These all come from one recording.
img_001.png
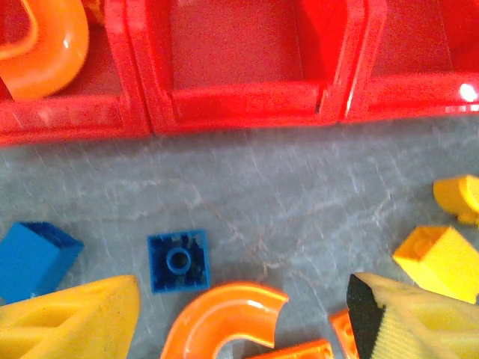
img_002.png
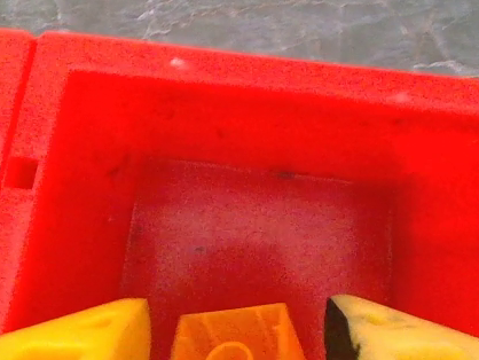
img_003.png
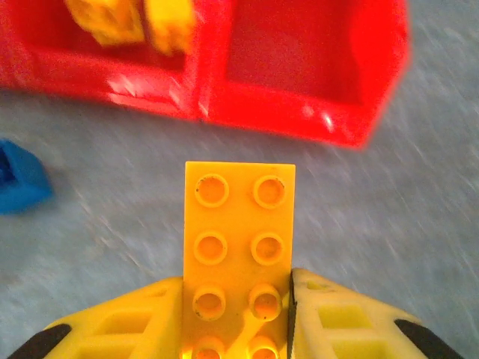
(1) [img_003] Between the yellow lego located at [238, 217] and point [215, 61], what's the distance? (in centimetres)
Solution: 12.6 cm.
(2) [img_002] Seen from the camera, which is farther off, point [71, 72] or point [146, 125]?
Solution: Point [146, 125].
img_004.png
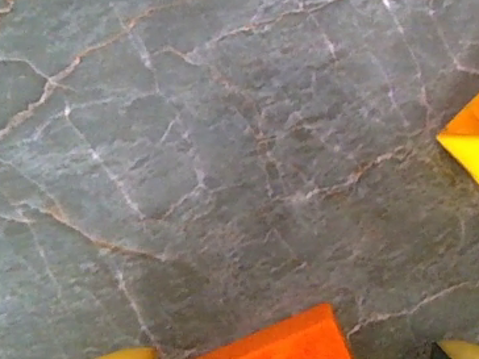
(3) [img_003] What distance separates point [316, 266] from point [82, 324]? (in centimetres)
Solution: 18.5 cm.
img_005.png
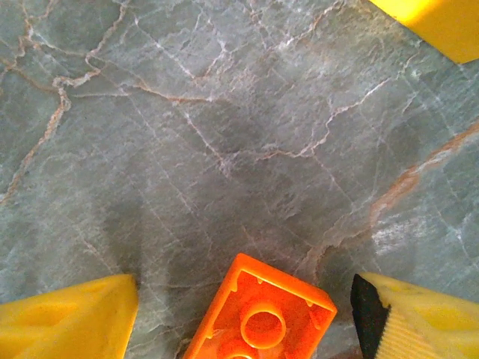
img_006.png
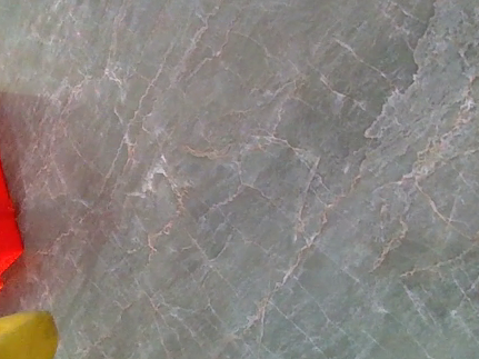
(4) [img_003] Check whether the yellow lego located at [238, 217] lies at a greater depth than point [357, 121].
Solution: No.
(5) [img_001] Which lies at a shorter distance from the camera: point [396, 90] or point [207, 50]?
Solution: Point [396, 90].
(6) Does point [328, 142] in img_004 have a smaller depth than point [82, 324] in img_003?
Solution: No.
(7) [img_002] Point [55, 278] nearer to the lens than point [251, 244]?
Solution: Yes.
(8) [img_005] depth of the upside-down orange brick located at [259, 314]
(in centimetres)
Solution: 8.9 cm.
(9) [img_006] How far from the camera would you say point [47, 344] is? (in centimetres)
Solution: 9.5 cm.
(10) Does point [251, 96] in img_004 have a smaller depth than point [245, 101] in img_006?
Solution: Yes.
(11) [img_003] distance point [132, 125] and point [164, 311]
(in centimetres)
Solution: 18.5 cm.
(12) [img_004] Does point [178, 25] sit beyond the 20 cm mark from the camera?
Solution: No.
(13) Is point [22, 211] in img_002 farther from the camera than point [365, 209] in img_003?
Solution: No.
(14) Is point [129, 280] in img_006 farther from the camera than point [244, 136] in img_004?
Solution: Yes.
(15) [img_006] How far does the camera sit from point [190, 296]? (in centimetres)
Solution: 21.2 cm.
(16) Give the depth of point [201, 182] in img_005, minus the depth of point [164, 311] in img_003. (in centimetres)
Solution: 2.4 cm.
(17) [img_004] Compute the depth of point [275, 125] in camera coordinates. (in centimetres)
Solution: 9.0 cm.
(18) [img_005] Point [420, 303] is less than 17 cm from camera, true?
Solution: Yes.
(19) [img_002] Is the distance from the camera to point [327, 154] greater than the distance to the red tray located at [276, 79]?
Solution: Yes.
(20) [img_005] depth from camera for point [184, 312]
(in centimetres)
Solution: 9.8 cm.
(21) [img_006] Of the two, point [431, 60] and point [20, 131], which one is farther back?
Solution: Point [20, 131].
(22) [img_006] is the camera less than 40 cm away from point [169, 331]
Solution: Yes.
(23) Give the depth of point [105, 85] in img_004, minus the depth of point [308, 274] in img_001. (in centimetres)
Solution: -11.4 cm.
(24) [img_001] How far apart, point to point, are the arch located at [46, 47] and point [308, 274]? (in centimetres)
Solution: 22.9 cm.
